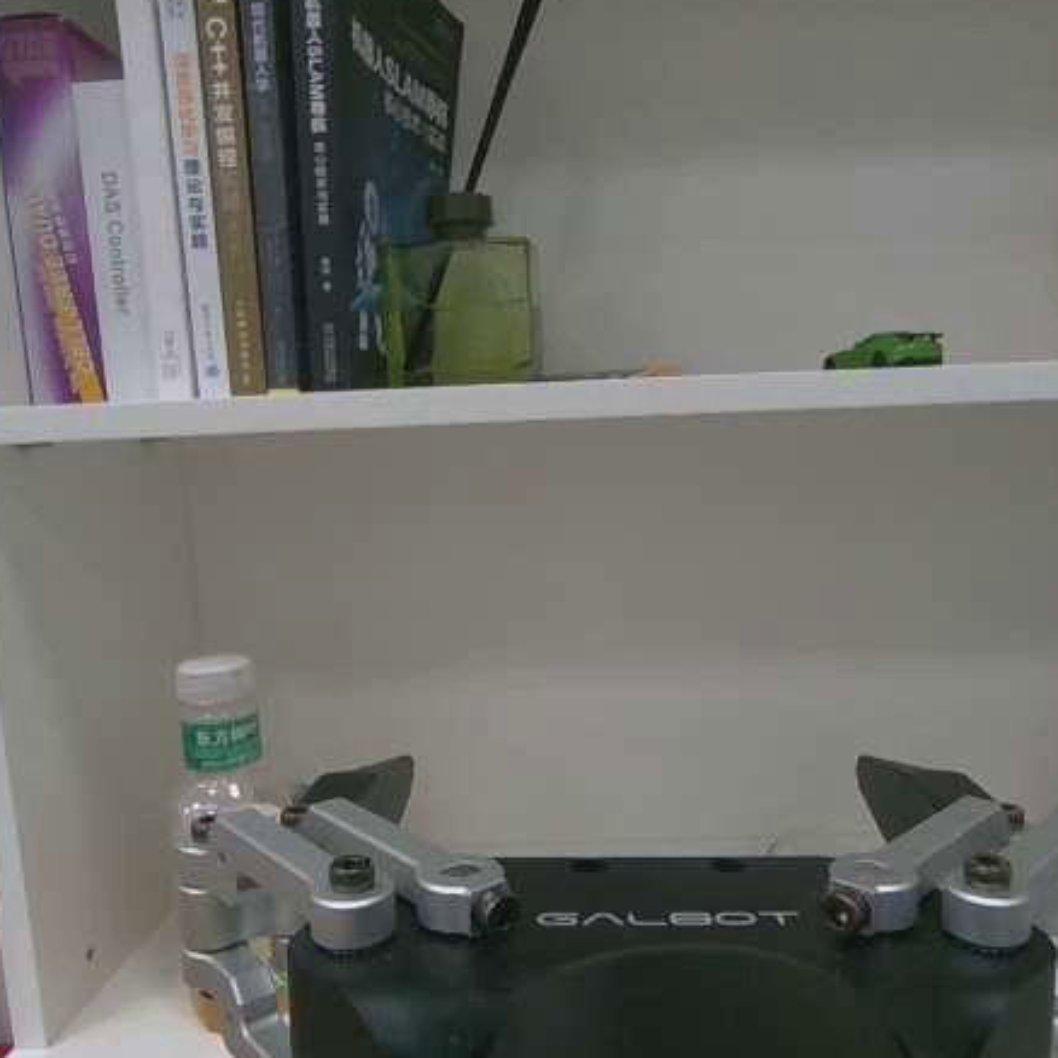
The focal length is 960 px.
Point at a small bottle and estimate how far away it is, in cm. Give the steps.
Pixel: (216, 687)
Edge pixels: (185, 748), (263, 749)
Span in pixels = √((263 − 185)² + (749 − 748)²) = 78 px
Actual span ≈ 4.0 cm
Distance = focal length × actual span ÷ span in pixels = 960 × 4.0 ÷ 78 = 49.2 cm
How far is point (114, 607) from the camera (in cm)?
60.5
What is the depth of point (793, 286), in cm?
68.0
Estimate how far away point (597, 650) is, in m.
0.724
